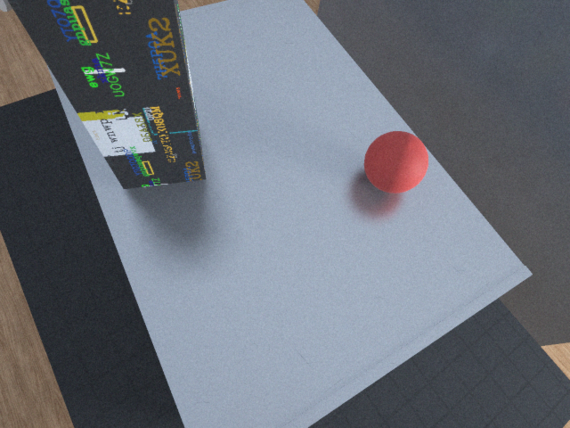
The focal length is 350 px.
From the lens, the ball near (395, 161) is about 29.5 centimetres away.
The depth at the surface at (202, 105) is 36.3 centimetres.
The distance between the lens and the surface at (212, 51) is 40.0 centimetres.
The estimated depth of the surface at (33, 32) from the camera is 17.3 centimetres.
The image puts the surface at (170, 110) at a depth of 23.8 centimetres.
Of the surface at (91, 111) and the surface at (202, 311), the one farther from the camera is the surface at (202, 311).
